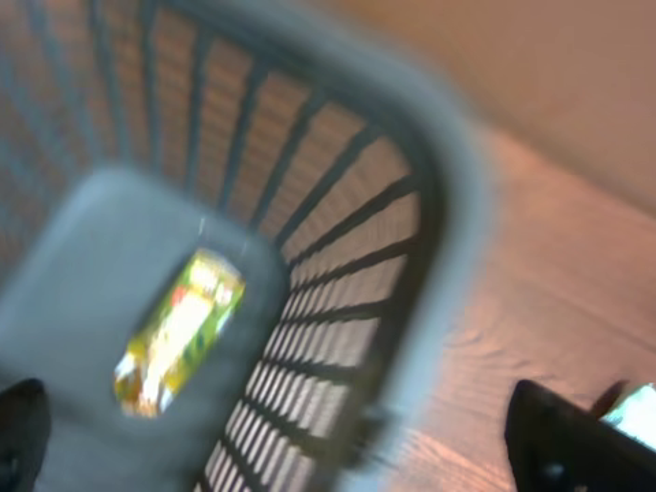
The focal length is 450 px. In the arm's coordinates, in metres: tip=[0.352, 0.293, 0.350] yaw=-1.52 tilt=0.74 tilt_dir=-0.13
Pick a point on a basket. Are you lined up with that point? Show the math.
Basket: at (78, 137)
Spot straight below the gripper: (206, 378)
Error right in the picture ≈ -0.116 m
Error up in the picture ≈ 0.190 m
Picture right, in the arm's axes = (cos(yaw), sin(yaw)) = (cos(-1.52), sin(-1.52)) = (0.051, -0.999)
Picture up, in the arm's axes = (-sin(yaw), cos(yaw)) = (0.999, 0.051)
Move = error right × picture right + error up × picture up = -0.116 × (0.051, -0.999) + 0.190 × (0.999, 0.051) = (0.184, 0.126) m
Target = tip + move = (0.352, 0.293) + (0.184, 0.126) = (0.536, 0.419) m
Distance to move = √(0.184² + 0.126²) = 0.223 m
Lined up (within 0.02 m)? 0.223 ≥ 0.02, so no
